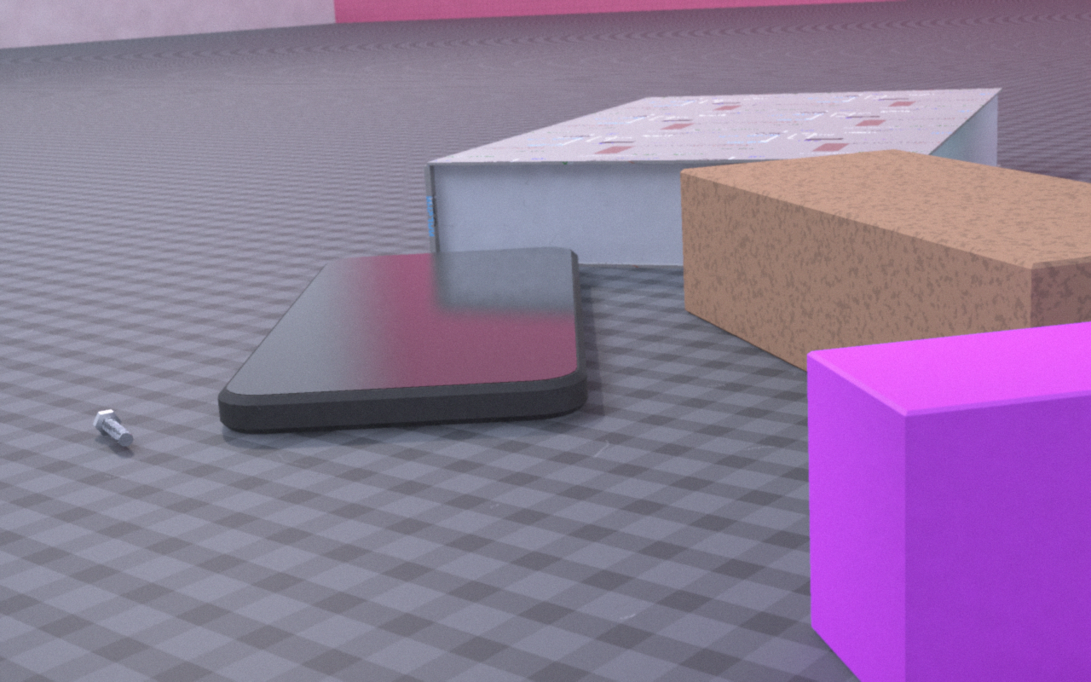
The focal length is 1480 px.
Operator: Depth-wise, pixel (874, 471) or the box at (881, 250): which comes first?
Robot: pixel (874, 471)
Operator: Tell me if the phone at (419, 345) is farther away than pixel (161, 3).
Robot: no
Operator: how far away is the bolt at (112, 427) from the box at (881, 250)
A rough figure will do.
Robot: roughly 0.16 m
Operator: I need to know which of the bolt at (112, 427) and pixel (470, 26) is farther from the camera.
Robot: pixel (470, 26)
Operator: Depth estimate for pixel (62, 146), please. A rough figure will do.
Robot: roughly 0.97 m
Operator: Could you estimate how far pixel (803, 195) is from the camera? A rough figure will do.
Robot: roughly 0.32 m
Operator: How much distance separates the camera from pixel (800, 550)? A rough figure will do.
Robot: roughly 0.22 m
